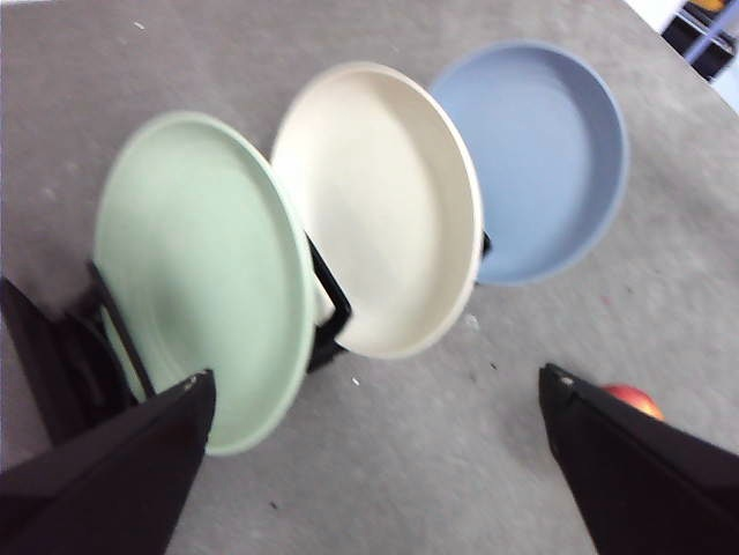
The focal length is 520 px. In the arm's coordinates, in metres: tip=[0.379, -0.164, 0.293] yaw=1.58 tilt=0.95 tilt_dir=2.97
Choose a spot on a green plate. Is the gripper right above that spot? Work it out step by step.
Green plate: pixel (201, 257)
Spot straight below the gripper: (279, 534)
Gap right in the image ≈ -0.075 m
Gap up in the image ≈ 0.153 m
Image right, in the arm's axes = (cos(yaw), sin(yaw)) = (cos(1.58), sin(1.58)) = (-0.009, 1.000)
Image up, in the arm's axes = (-sin(yaw), cos(yaw)) = (-1.000, -0.009)
Move = gap right × image right + gap up × image up = -0.075 × (-0.009, 1.000) + 0.153 × (-1.000, -0.009) = (-0.152, -0.076) m
Target = tip + move = (0.379, -0.164) + (-0.152, -0.076) = (0.227, -0.240) m
Length of the move = √((-0.152)² + (-0.076)²) = 0.170 m
Lined up (within 0.02 m)? 0.170 ≥ 0.02, so no
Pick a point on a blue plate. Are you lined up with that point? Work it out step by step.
Blue plate: pixel (537, 120)
Spot straight below the gripper: (279, 534)
Gap right in the image ≈ 0.176 m
Gap up in the image ≈ 0.303 m
Image right, in the arm's axes = (cos(yaw), sin(yaw)) = (cos(1.58), sin(1.58)) = (-0.009, 1.000)
Image up, in the arm's axes = (-sin(yaw), cos(yaw)) = (-1.000, -0.009)
Move = gap right × image right + gap up × image up = 0.176 × (-0.009, 1.000) + 0.303 × (-1.000, -0.009) = (-0.305, 0.173) m
Target = tip + move = (0.379, -0.164) + (-0.305, 0.173) = (0.074, 0.009) m
Length of the move = √((-0.305)² + 0.173²) = 0.351 m
Lined up (within 0.02 m)? 0.351 ≥ 0.02, so no
